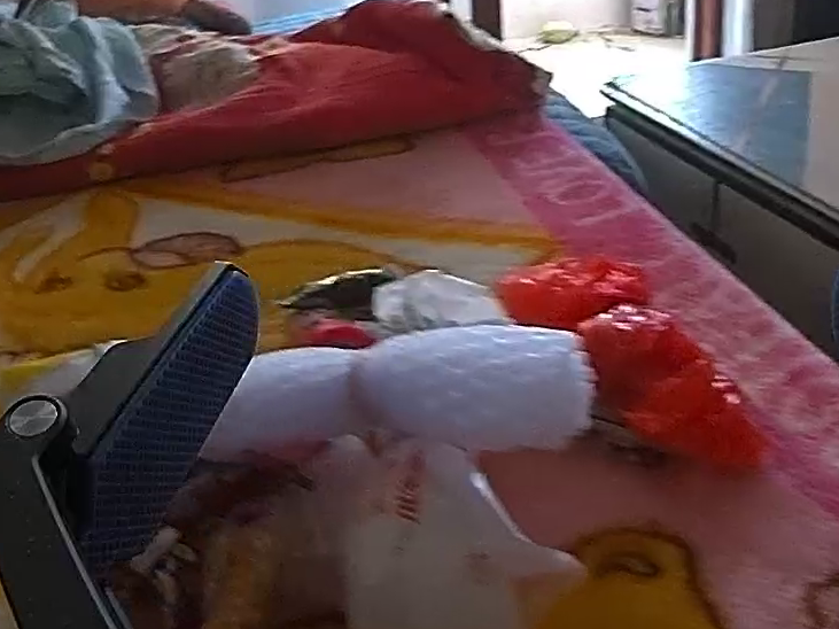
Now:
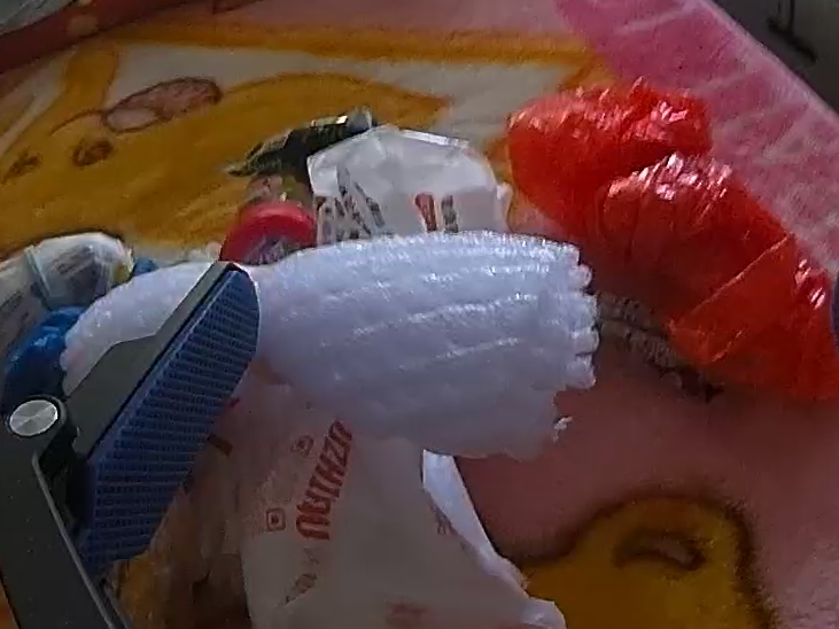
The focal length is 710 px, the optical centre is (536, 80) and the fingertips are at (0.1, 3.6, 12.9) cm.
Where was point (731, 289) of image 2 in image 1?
[672, 388]
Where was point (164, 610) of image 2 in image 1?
[241, 619]
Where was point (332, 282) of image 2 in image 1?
[423, 352]
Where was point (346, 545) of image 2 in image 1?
[425, 525]
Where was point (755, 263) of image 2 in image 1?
[688, 372]
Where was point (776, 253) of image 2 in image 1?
[703, 366]
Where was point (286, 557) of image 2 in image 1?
[385, 533]
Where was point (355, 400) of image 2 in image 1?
[442, 420]
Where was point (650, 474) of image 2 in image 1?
[615, 517]
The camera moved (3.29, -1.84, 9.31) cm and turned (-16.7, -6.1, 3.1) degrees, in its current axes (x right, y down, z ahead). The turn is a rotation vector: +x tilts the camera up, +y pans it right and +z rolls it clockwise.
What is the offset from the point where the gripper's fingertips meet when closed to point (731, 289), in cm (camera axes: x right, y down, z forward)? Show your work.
In image 1: (672, 388)
Lens distortion: too large to triangulate
Depth ≈ 18.9 cm
Right of the camera ≈ 5.5 cm
Down from the camera ≈ 5.9 cm
Offset = (right, down, depth) - fingertips = (5.5, 5.9, 18.9) - (0.1, 3.6, 12.9) = (5.4, 2.3, 6.0) cm
Between the fingers? no
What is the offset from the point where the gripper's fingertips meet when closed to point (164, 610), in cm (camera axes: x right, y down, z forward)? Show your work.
In image 1: (241, 619)
Lens distortion: too large to triangulate
Depth ≈ 11.9 cm
Right of the camera ≈ -9.1 cm
Down from the camera ≈ 13.0 cm
Offset = (right, down, depth) - fingertips = (-9.1, 13.0, 11.9) - (0.1, 3.6, 12.9) = (-9.2, 9.4, -1.0) cm
Between the fingers? no
